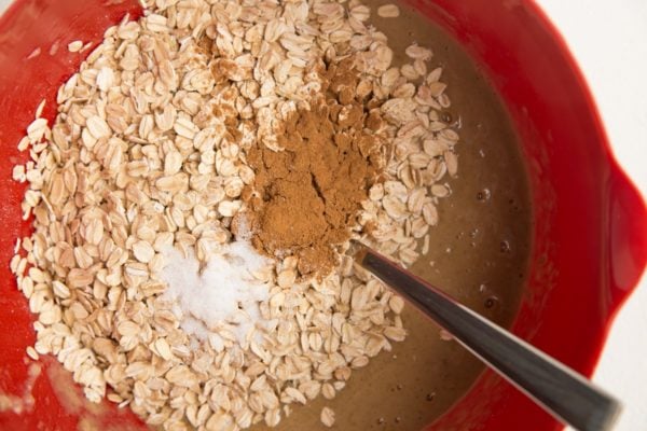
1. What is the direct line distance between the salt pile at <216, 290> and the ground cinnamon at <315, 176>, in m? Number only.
0.057
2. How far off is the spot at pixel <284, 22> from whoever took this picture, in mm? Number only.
383
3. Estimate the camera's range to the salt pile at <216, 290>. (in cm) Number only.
36.8
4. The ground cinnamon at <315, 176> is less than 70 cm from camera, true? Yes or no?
yes
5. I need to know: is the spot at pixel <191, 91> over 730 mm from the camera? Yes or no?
no
